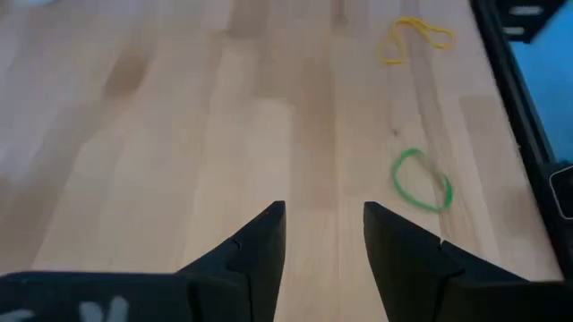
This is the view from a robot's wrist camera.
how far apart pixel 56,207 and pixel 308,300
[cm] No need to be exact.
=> 27 centimeters.
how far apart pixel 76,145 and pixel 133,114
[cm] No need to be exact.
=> 7 centimeters.
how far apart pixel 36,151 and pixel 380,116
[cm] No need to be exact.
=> 38 centimeters.
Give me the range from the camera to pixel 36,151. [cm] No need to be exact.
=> 32 centimeters.
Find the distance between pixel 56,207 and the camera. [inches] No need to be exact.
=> 11 inches.
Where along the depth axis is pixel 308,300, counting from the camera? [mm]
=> 243 millimeters.
